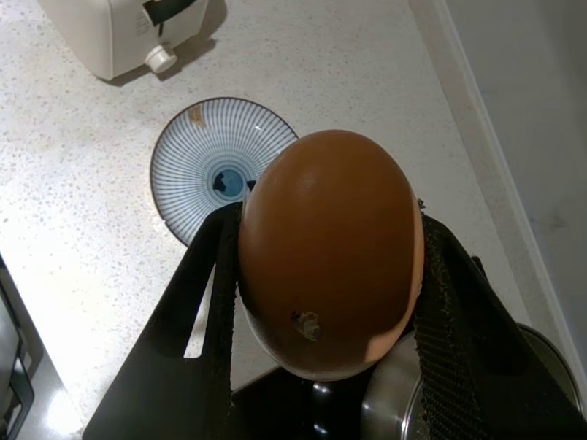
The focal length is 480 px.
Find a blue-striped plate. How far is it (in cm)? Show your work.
Pixel: (224, 138)
Endpoints: (157, 209), (261, 106)
Apparent span = √((261 - 157)² + (209 - 106)²) = 146 px
Real span ≈ 15.2 cm
Distance from the camera = focal length × real span / apparent span = 480 × 15.2 / 146 = 50.0 cm
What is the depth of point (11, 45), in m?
0.448
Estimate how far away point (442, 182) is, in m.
0.599
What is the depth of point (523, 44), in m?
0.547
